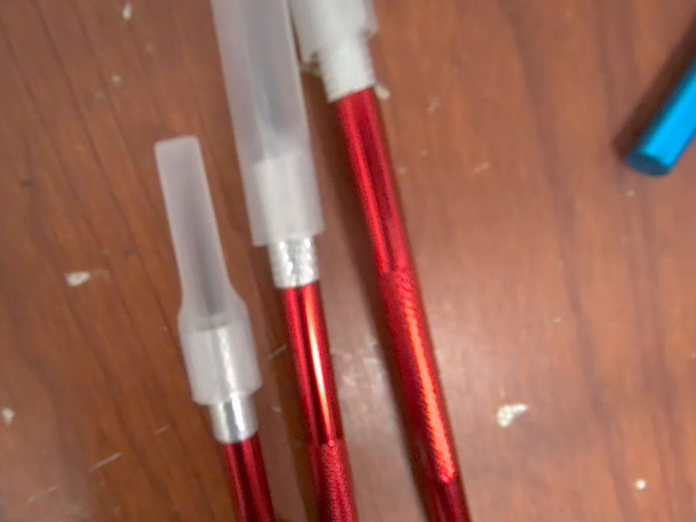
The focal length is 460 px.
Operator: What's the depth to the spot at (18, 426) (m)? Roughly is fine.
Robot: 0.08 meters
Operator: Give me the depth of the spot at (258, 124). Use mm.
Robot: 83 millimeters
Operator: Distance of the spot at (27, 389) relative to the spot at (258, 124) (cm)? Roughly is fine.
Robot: 6 centimeters
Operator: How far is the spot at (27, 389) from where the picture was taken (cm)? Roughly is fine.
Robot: 8 centimeters
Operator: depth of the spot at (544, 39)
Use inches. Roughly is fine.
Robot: 4 inches
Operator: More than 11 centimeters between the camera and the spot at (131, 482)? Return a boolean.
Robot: false
